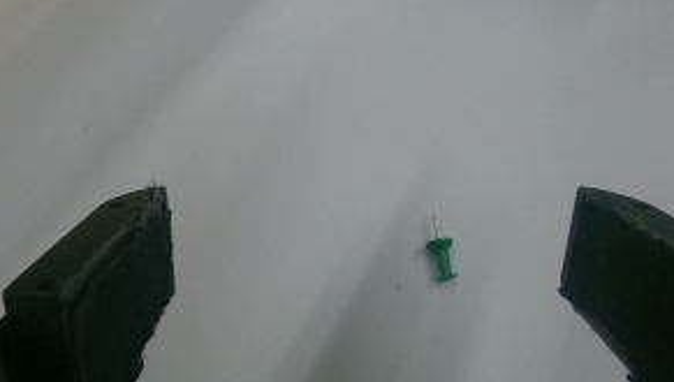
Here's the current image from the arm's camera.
How distant is the surface at (503, 218) from the small green push pin at (441, 258)?
=> 3.0 cm
The surface at (140, 318) and the surface at (647, 147): distance?
=> 20.0 cm
Say the depth of the small green push pin at (441, 258).
=> 17.0 cm
Give an estimate of the distance between the surface at (489, 149) and the surface at (626, 172).
=> 5.3 cm
